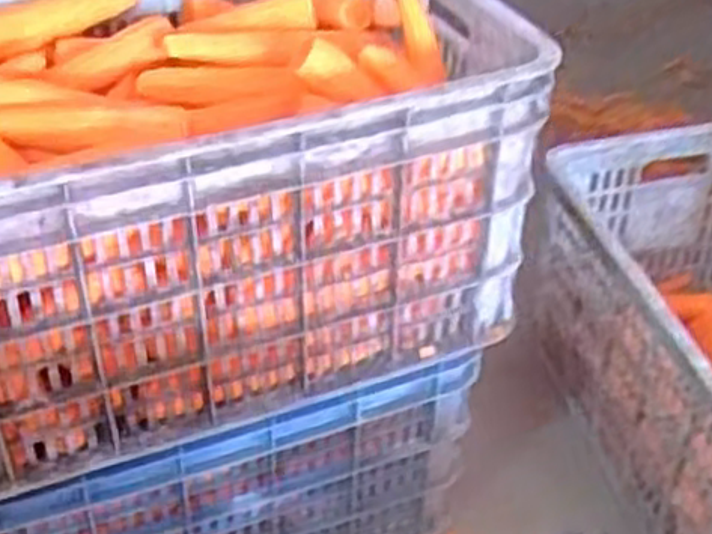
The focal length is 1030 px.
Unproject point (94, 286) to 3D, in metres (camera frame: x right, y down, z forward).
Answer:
(-0.187, 0.014, 0.727)

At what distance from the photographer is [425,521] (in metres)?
1.099

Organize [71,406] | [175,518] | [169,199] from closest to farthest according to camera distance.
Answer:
[169,199] → [71,406] → [175,518]

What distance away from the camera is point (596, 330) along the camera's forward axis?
3.779 feet

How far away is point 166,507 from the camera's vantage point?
0.897 meters

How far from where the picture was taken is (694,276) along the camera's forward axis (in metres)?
1.384

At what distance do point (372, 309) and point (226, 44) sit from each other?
0.258 metres

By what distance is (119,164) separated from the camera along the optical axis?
0.667 meters

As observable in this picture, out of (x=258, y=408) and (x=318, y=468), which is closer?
(x=258, y=408)

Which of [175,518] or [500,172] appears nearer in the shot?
[500,172]

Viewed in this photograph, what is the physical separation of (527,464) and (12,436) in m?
0.607

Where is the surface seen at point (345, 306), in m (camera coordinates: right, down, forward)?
(-0.009, 0.032, 0.839)

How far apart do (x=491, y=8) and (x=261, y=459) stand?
0.433 m

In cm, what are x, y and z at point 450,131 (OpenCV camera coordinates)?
(7.0, -10.1, 77.2)

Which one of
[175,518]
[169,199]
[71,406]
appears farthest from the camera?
[175,518]

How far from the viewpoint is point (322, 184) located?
29.75 inches

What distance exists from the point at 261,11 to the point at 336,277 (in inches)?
10.27

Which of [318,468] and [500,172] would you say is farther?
[318,468]

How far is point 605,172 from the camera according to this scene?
1.244m

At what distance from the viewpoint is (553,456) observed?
1161 mm

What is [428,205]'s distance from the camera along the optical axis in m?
0.815

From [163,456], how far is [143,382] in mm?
90

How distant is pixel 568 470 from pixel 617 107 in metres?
0.871
